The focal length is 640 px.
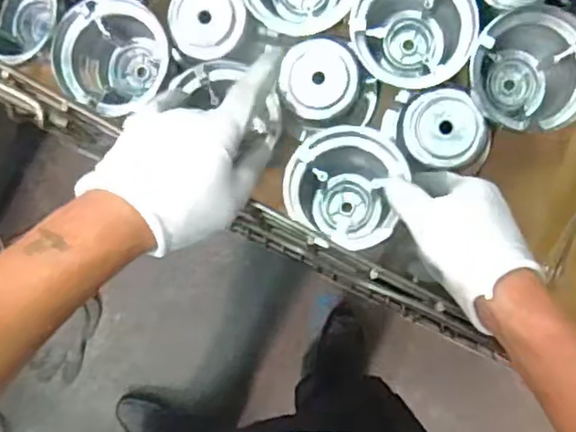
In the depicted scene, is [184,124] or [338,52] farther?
[338,52]

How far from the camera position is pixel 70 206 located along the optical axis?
372 millimetres

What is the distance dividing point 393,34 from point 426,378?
2.826ft

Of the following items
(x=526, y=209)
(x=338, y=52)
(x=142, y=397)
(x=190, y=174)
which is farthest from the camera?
(x=142, y=397)

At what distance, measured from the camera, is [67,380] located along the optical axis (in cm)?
129.9

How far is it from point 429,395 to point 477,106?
2.895ft

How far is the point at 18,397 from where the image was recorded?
1.294 meters

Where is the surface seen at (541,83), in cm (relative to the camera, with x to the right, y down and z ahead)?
(21.2, -11.0, 52.5)

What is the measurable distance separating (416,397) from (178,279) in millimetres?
524

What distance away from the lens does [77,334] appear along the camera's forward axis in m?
1.298

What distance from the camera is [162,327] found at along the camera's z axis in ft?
4.199

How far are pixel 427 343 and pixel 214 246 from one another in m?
0.462

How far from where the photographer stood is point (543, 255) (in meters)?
0.546

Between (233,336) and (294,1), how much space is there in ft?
2.845

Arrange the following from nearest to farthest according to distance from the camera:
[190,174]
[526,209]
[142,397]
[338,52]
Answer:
[190,174]
[338,52]
[526,209]
[142,397]

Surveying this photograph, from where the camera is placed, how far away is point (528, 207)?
0.543m

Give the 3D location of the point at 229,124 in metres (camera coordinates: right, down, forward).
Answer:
(-0.036, -0.057, 0.398)

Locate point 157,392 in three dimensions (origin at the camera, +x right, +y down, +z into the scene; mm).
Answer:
(-260, 351, 1283)

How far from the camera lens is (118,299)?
4.239ft

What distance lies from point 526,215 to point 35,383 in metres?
1.092

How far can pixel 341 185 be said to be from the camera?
547 mm

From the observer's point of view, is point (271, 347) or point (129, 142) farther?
point (271, 347)

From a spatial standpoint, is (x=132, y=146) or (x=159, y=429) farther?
(x=159, y=429)
